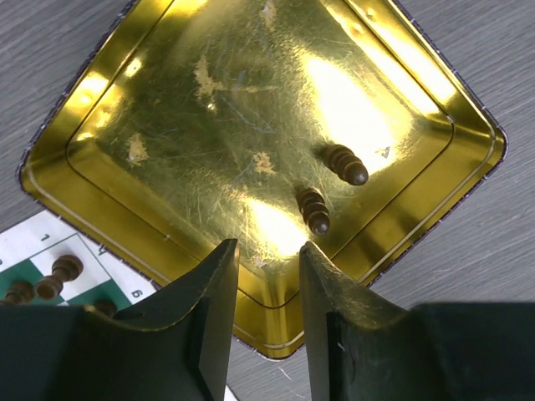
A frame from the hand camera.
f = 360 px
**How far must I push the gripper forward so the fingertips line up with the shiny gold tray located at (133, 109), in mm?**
88

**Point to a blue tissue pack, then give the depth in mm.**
No blue tissue pack in view.

